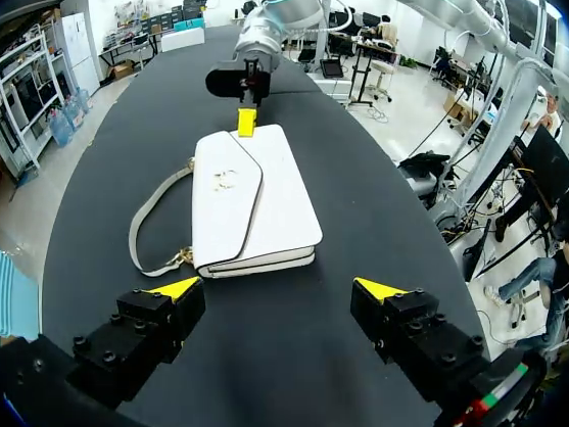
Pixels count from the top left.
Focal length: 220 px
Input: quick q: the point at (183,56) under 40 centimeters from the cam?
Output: No
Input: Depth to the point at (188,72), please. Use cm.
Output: It's roughly 63.9 centimeters from the lens.
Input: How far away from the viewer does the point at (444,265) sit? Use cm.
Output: 26.3 centimeters, roughly.
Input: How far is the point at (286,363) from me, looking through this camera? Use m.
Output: Depth: 0.190 meters.
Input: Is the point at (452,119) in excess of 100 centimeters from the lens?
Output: Yes
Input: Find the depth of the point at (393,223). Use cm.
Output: I'd estimate 30.1 centimeters.
